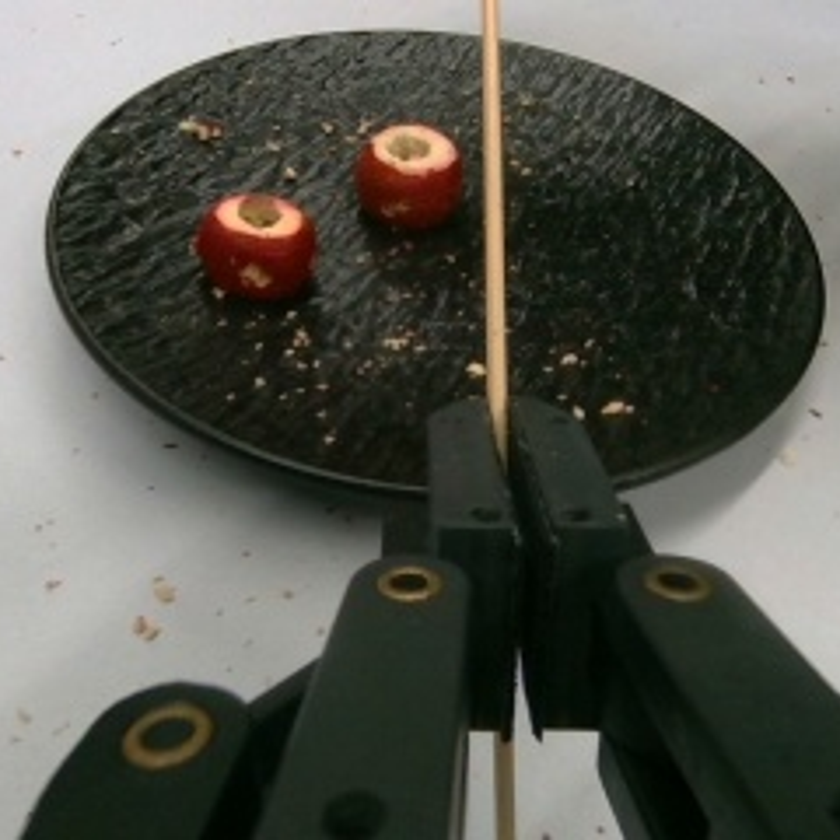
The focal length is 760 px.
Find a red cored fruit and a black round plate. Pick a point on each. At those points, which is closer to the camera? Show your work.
Red cored fruit: pixel (257, 232), depth ≈ 18.3 cm
Black round plate: pixel (663, 271), depth ≈ 21.6 cm
Comparison: 18.3 < 21.6
Closer to the camera: red cored fruit
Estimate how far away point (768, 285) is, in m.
0.204
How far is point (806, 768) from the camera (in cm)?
4.9
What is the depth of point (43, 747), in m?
0.132
